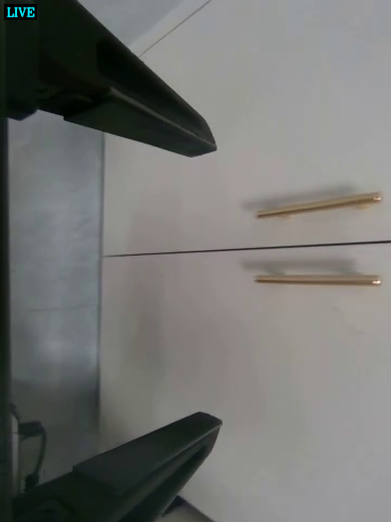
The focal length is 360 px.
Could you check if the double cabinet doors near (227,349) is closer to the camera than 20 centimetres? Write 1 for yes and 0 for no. 0
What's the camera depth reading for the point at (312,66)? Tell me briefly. The camera depth at the point at (312,66) is 38.6 centimetres.
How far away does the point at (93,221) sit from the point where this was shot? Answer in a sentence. The range from the camera to the point at (93,221) is 86.8 centimetres.
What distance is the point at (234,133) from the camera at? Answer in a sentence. From the viewpoint of this photo, the point at (234,133) is 47.1 centimetres away.
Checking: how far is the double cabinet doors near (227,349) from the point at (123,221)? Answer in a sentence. The double cabinet doors near (227,349) and the point at (123,221) are 33.8 centimetres apart.
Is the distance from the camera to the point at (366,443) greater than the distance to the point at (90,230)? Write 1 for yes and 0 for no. 0
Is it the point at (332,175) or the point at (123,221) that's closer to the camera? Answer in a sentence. Weighing the point at (332,175) against the point at (123,221) for camera distance, the nearer is the point at (332,175).
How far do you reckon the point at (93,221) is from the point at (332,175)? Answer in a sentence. The point at (332,175) lies at a distance from the point at (93,221) of about 63.5 centimetres.
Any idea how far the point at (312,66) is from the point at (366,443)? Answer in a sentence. The point at (312,66) and the point at (366,443) sit about 38.8 centimetres from each other.
